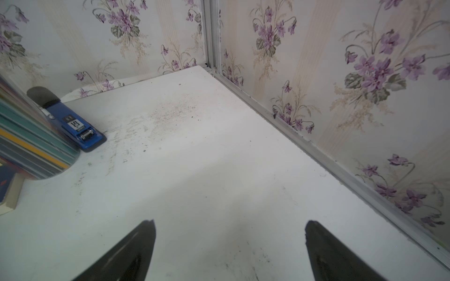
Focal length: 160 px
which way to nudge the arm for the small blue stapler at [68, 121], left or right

For the small blue stapler at [68, 121], it's left.

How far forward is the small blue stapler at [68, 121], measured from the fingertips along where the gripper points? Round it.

0.18 m ahead.

